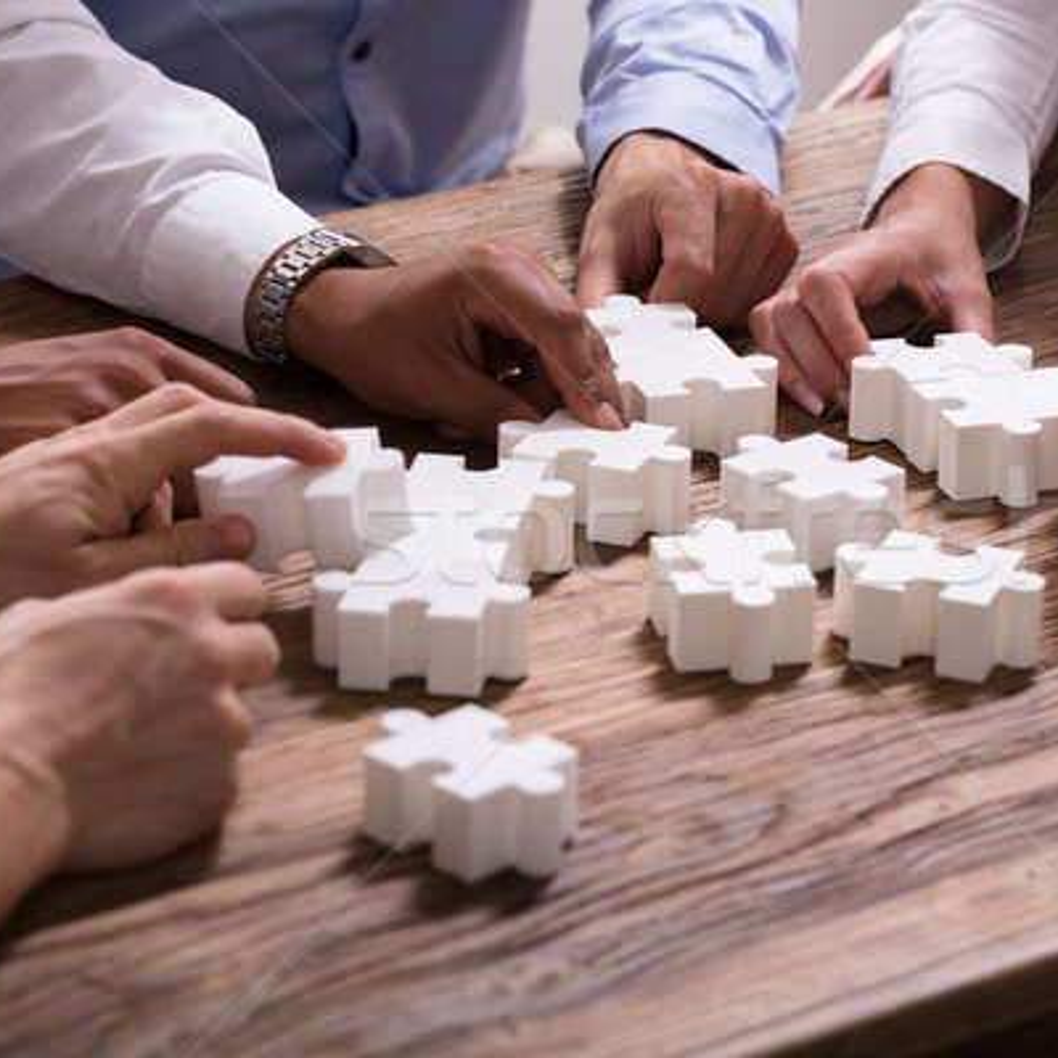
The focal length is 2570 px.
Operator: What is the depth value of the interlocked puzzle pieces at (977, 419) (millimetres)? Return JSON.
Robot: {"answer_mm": 1065}
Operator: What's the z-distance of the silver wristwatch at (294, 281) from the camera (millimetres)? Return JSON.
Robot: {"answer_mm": 1144}
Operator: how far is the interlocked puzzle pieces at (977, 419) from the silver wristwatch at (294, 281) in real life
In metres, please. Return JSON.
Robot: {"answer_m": 0.313}
